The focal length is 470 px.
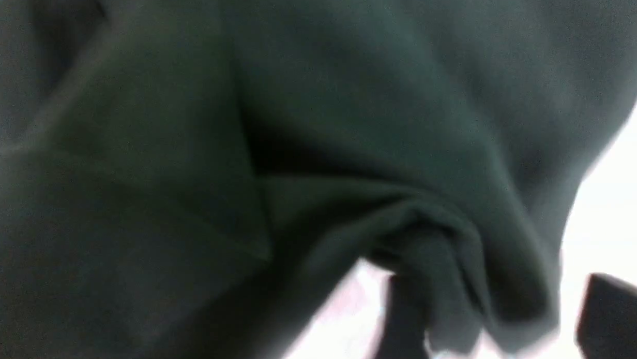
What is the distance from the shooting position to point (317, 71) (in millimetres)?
128

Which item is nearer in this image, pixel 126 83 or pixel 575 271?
pixel 126 83

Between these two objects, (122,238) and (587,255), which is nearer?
(122,238)

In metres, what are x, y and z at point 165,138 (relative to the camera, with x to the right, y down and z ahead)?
(-0.037, -0.010, 0.116)

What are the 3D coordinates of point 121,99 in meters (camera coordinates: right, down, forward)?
(-0.048, -0.020, 0.117)

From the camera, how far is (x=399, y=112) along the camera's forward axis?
0.435ft

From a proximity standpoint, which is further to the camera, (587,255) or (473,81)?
(587,255)

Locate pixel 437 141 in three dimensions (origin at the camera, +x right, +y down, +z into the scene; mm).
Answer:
(34, -11, 134)

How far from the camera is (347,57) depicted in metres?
0.130

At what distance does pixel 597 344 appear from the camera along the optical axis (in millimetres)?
101

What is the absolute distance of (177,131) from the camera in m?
0.117

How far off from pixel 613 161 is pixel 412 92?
18.2 cm

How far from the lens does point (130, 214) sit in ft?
0.363

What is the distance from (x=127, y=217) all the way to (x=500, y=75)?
115 mm

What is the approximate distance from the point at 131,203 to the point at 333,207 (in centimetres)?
4.8

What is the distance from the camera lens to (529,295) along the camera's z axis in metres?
0.128

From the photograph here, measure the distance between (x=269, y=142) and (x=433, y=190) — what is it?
0.047m

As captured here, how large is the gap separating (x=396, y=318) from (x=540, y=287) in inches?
2.26

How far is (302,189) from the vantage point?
120mm

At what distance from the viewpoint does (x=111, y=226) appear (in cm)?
11.0
